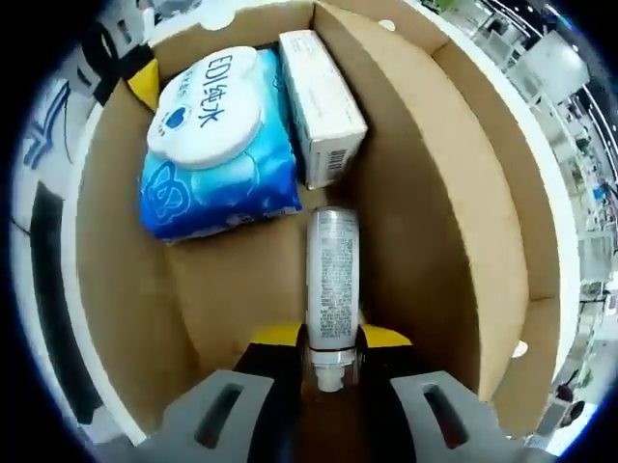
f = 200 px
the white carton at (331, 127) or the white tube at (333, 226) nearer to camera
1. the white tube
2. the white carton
2
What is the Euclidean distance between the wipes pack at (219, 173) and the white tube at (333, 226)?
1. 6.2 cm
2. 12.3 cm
1
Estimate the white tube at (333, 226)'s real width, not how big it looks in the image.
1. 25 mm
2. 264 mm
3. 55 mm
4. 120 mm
1
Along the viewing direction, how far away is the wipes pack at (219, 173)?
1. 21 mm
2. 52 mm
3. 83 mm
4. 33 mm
3
